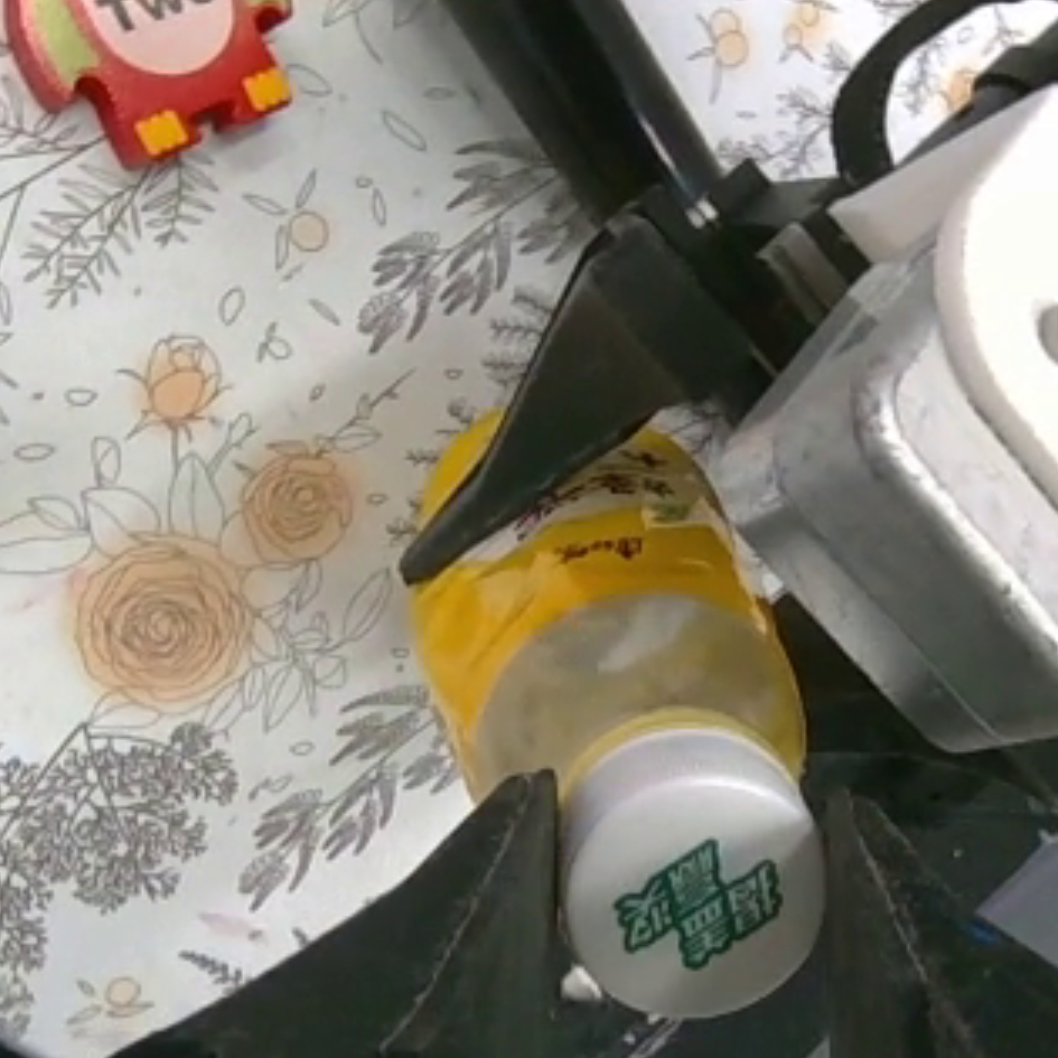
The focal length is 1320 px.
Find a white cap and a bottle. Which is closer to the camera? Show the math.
White cap: pixel (690, 881), depth ≈ 14.0 cm
Bottle: pixel (602, 649), depth ≈ 18.4 cm
Compare the depths: 14.0 < 18.4
Closer to the camera: white cap
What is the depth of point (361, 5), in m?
0.306
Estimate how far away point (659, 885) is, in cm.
13.9
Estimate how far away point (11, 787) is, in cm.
29.5
